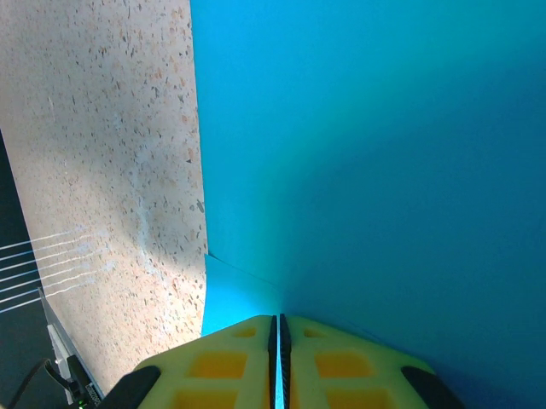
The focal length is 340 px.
1. From the spot at pixel <385, 73>, how far is the spot at pixel <60, 210> (millimetres)? Number only.
324
2. What's the length of the vector from the spot at pixel <8, 109> to the spot at pixel <92, 207> (millimetres)? Number only.
275
3. Of the spot at pixel <8, 109> and the spot at pixel <385, 73>, which is a longer way from the camera?
spot at pixel <8, 109>
4. Estimate how far the spot at pixel <208, 328> lies from the spot at pixel <396, 273> in the physical scene. Report lengths in millimetres. Number only.
90
